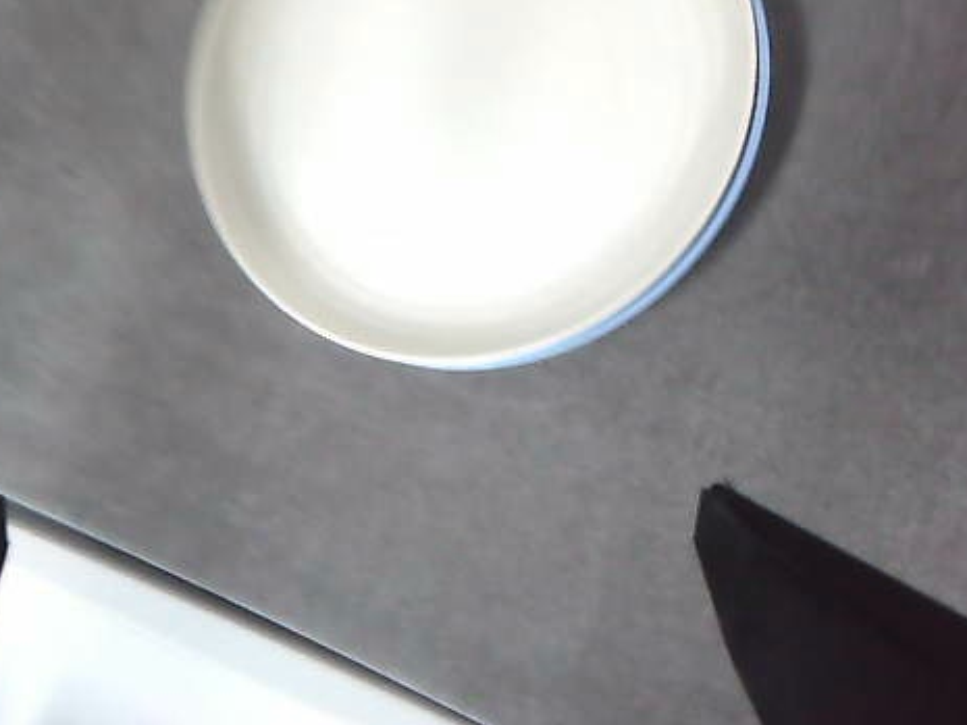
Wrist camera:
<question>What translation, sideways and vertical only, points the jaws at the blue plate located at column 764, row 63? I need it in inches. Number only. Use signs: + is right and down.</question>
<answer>5.2, -1.2</answer>
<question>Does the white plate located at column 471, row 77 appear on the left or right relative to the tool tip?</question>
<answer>right</answer>
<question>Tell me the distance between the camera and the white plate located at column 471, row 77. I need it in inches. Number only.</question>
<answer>14.0</answer>
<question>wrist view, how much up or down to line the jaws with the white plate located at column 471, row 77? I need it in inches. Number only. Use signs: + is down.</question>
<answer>-0.8</answer>
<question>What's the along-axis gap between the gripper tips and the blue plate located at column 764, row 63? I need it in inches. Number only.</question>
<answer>8.1</answer>
